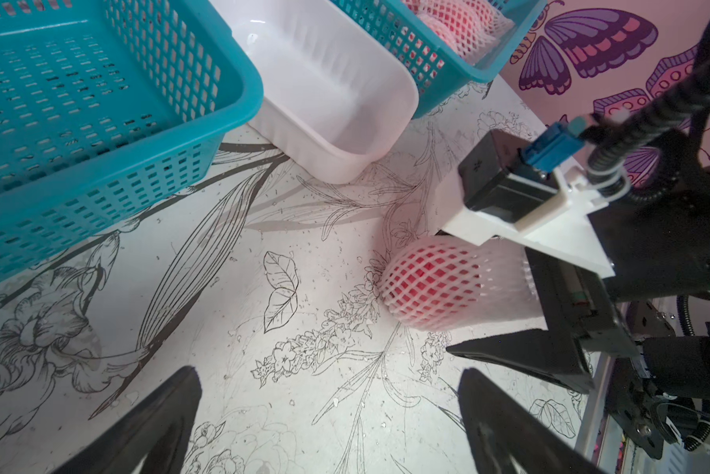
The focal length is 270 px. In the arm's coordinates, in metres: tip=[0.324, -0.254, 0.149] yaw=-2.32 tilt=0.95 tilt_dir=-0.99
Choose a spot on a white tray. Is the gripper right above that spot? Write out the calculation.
White tray: at (341, 97)
Spot straight below the gripper: (277, 373)
Offset right in the image ≈ 0.058 m
Offset up in the image ≈ 0.301 m
Image right, in the arm's axes = (cos(yaw), sin(yaw)) = (cos(-2.32), sin(-2.32)) = (-0.681, -0.732)
Image up, in the arm's axes = (-sin(yaw), cos(yaw)) = (0.732, -0.681)
Move = offset right × image right + offset up × image up = 0.058 × (-0.681, -0.732) + 0.301 × (0.732, -0.681) = (0.181, -0.247) m
Target = tip + move = (0.324, -0.254) + (0.181, -0.247) = (0.505, -0.501) m
Distance to move = √(0.181² + (-0.247)²) = 0.306 m
Lined up (within 0.02 m)? 0.306 ≥ 0.02, so no
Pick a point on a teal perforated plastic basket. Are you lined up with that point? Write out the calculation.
Teal perforated plastic basket: at (110, 89)
Spot straight below the gripper: (277, 373)
Offset right in the image ≈ -0.173 m
Offset up in the image ≈ 0.223 m
Image right, in the arm's axes = (cos(yaw), sin(yaw)) = (cos(-2.32), sin(-2.32)) = (-0.681, -0.732)
Image up, in the arm's axes = (-sin(yaw), cos(yaw)) = (0.732, -0.681)
Move = offset right × image right + offset up × image up = -0.173 × (-0.681, -0.732) + 0.223 × (0.732, -0.681) = (0.281, -0.025) m
Target = tip + move = (0.324, -0.254) + (0.281, -0.025) = (0.605, -0.279) m
Distance to move = √(0.281² + (-0.025)²) = 0.282 m
Lined up (within 0.02 m)? 0.282 ≥ 0.02, so no
